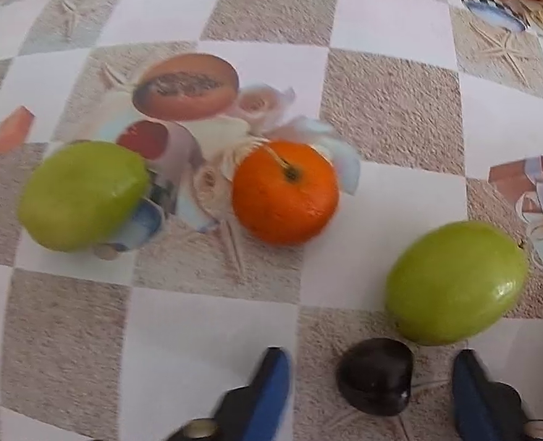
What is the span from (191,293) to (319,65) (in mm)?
117

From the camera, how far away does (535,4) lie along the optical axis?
0.656 ft

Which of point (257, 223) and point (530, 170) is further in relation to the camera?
point (530, 170)

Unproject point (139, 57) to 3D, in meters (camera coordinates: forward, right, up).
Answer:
(0.179, -0.073, 0.085)

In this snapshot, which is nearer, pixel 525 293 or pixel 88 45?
pixel 525 293

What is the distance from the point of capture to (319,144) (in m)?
0.157

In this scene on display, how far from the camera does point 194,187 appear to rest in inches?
6.03

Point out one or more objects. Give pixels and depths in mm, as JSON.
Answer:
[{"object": "dark plum", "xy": [376, 375], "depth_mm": 107}]

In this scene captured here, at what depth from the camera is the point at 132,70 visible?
0.580 feet

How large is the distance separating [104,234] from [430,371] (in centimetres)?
13.1

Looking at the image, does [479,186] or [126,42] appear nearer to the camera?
[479,186]

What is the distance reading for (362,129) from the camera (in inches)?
6.26

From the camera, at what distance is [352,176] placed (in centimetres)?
15.1

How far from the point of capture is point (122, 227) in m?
0.149

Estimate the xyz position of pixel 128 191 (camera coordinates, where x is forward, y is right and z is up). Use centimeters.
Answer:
(12.9, -5.2, 1.1)

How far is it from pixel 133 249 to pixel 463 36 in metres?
0.201

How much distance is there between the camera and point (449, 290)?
102 millimetres

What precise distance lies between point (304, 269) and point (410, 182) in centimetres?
5.7
